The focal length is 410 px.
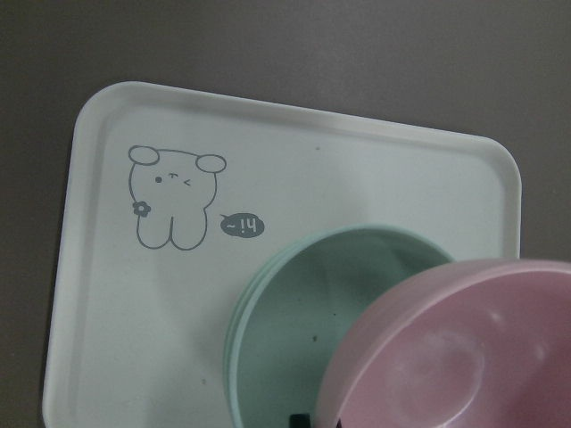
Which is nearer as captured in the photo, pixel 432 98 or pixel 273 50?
pixel 273 50

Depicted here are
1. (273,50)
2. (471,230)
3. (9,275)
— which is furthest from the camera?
(471,230)

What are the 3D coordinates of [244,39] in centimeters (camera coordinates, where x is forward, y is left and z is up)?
(28.1, 2.8, 12.0)

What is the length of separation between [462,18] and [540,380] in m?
0.265

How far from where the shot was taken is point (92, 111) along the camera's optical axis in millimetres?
248

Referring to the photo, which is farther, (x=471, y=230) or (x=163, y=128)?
(x=471, y=230)

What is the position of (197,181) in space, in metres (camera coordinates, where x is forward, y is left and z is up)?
(0.266, 0.057, 0.022)

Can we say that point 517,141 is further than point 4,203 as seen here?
Yes

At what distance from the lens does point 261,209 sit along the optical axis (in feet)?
0.902

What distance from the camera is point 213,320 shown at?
0.862 ft

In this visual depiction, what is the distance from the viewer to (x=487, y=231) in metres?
0.314

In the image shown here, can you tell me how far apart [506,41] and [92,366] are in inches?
14.97

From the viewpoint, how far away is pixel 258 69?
282 millimetres

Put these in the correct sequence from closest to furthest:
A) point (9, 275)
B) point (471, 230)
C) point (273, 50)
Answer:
point (9, 275) < point (273, 50) < point (471, 230)

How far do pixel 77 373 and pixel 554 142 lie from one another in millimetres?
384

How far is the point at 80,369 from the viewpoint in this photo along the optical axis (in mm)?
243

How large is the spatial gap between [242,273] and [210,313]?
1.26 inches

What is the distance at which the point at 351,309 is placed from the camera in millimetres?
263

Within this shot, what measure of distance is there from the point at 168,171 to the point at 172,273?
0.210 feet

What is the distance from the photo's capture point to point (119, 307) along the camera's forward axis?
250mm

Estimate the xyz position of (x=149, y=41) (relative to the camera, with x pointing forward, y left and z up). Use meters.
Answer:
(0.266, 0.088, 0.113)

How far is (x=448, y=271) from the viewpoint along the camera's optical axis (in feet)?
0.605

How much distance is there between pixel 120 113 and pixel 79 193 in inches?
2.17
